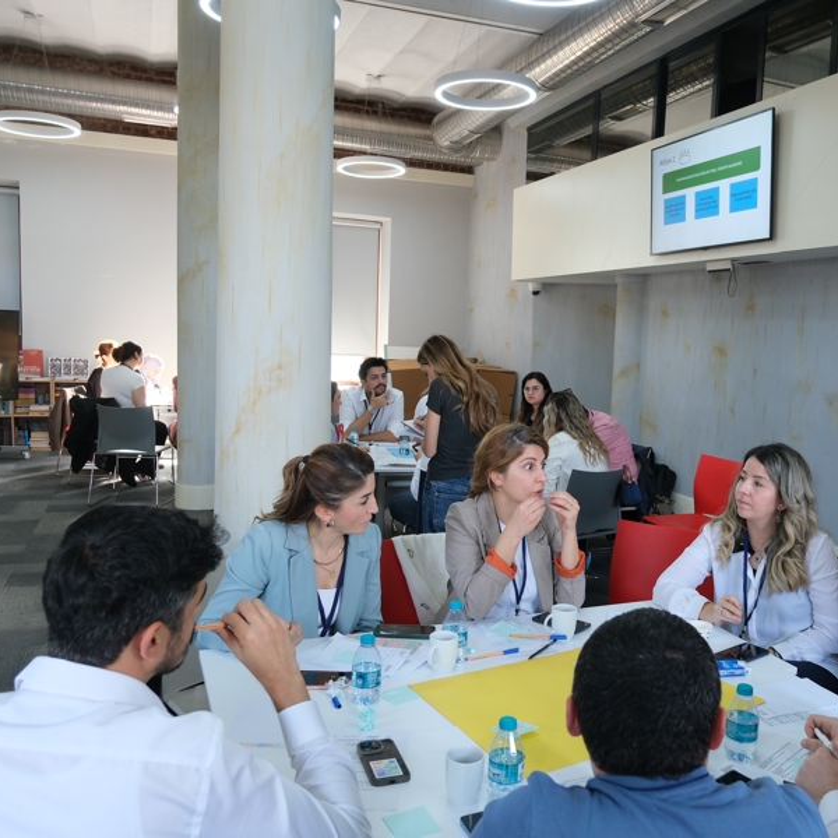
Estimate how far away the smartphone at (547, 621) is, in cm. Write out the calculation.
Edges: (532, 616), (589, 628)
True span parallel to the image plane ≈ 17.3 cm
Span in pixels = √((589 − 532)² + (628 − 616)²) = 58 px
Focal length ≈ 840 px
Distance from the camera = focal length × true span / span in pixels = 840 × 17.3 / 58 = 250.6 cm
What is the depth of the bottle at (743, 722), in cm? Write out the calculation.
Edges: (747, 683), (738, 762)
True span parallel to the image plane ≈ 15.6 cm
Span in pixels = √((747 − 738)² + (762 − 683)²) = 80 px
Distance from the camera = focal length × true span / span in pixels = 840 × 15.6 / 80 = 163.8 cm
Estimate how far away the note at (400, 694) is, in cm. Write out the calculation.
Edges: (382, 699), (413, 690)
True span parallel to the image plane ≈ 7.3 cm
Span in pixels = √((413 − 382)² + (699 − 690)²) = 32 px
Distance from the camera = focal length × true span / span in pixels = 840 × 7.3 / 32 = 191.6 cm
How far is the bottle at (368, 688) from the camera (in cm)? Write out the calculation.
Edges: (366, 633), (366, 732)
True span parallel to the image plane ≈ 22.2 cm
Span in pixels = 732 − 633 = 99 px
Distance from the camera = focal length × true span / span in pixels = 840 × 22.2 / 99 = 188.4 cm
